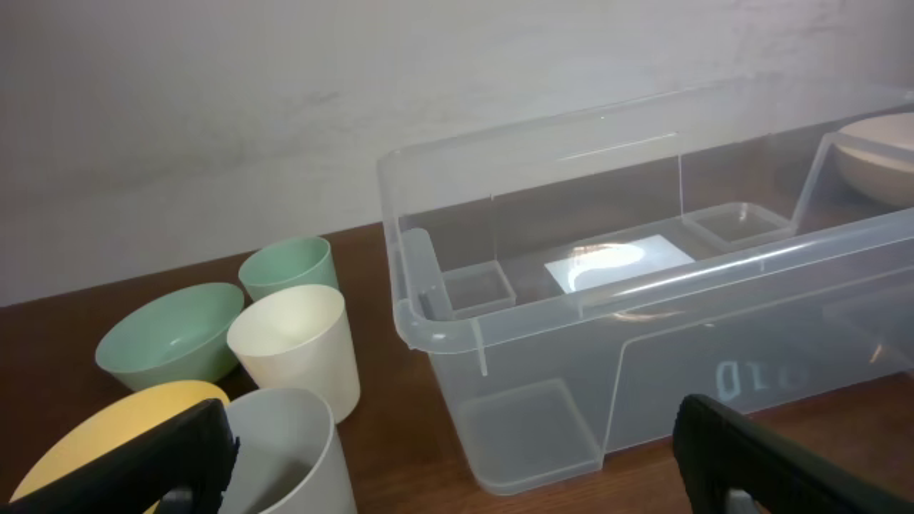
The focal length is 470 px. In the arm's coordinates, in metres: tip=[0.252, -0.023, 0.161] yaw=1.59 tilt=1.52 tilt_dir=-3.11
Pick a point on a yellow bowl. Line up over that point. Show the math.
Yellow bowl: at (160, 401)
Where the gripper would land: below the picture
Error right in the picture ≈ -0.228 m
Error up in the picture ≈ 0.159 m
Picture right, in the arm's axes = (cos(yaw), sin(yaw)) = (cos(1.59), sin(1.59)) = (-0.019, 1.000)
Picture up, in the arm's axes = (-sin(yaw), cos(yaw)) = (-1.000, -0.019)
Move = error right × picture right + error up × picture up = -0.228 × (-0.019, 1.000) + 0.159 × (-1.000, -0.019) = (-0.155, -0.231) m
Goal = tip + move = (0.252, -0.023) + (-0.155, -0.231) = (0.097, -0.254) m
Distance to move = √((-0.155)² + (-0.231)²) = 0.278 m
Lined up to begin with (within 0.02 m)? 0.278 ≥ 0.02, so no
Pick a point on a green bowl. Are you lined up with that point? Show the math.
Green bowl: at (163, 347)
Where the gripper would land: below the picture
Error right in the picture ≈ -0.309 m
Error up in the picture ≈ 0.270 m
Picture right, in the arm's axes = (cos(yaw), sin(yaw)) = (cos(1.59), sin(1.59)) = (-0.019, 1.000)
Picture up, in the arm's axes = (-sin(yaw), cos(yaw)) = (-1.000, -0.019)
Move = error right × picture right + error up × picture up = -0.309 × (-0.019, 1.000) + 0.270 × (-1.000, -0.019) = (-0.264, -0.314) m
Goal = tip + move = (0.252, -0.023) + (-0.264, -0.314) = (-0.012, -0.337) m
Distance to move = √((-0.264)² + (-0.314)²) = 0.410 m
Lined up (within 0.02 m)? 0.410 ≥ 0.02, so no
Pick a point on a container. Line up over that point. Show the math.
Container: at (646, 257)
Where the gripper would land: below the picture
Error right in the picture ≈ 0.154 m
Error up in the picture ≈ 0.319 m
Picture right, in the arm's axes = (cos(yaw), sin(yaw)) = (cos(1.59), sin(1.59)) = (-0.019, 1.000)
Picture up, in the arm's axes = (-sin(yaw), cos(yaw)) = (-1.000, -0.019)
Move = error right × picture right + error up × picture up = 0.154 × (-0.019, 1.000) + 0.319 × (-1.000, -0.019) = (-0.322, 0.148) m
Goal = tip + move = (0.252, -0.023) + (-0.322, 0.148) = (-0.070, 0.125) m
Distance to move = √((-0.322)² + 0.148²) = 0.354 m
Lined up to begin with (within 0.02 m)? 0.354 ≥ 0.02, so no
